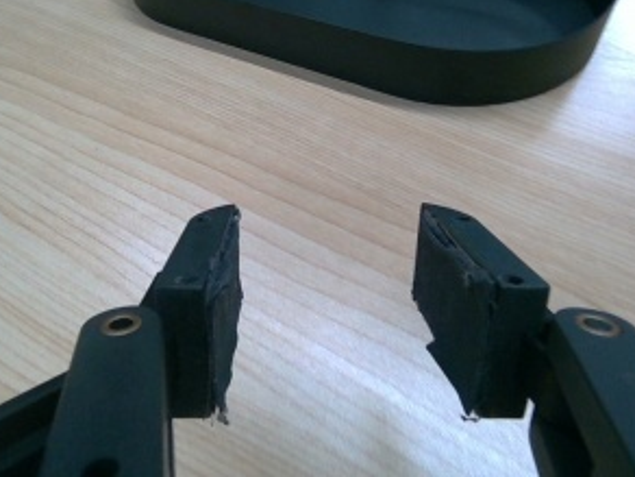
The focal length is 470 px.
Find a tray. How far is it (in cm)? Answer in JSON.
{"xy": [466, 29], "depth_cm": 25.4}
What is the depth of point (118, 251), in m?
0.186
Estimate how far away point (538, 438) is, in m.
0.069
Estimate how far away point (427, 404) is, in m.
0.142
